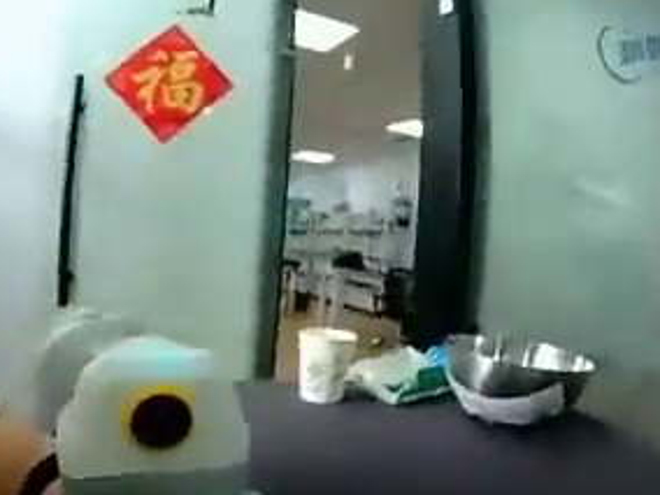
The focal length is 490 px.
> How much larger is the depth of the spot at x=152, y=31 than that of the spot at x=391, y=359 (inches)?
About 33.5 inches.
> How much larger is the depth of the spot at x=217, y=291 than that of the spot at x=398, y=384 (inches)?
About 41.3 inches.
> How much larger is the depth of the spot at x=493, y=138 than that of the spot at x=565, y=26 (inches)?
About 6.6 inches.
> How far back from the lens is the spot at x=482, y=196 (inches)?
About 35.9 inches.
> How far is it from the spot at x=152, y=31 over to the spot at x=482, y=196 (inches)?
About 51.2 inches.
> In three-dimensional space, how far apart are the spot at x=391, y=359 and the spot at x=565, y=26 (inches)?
About 25.1 inches.
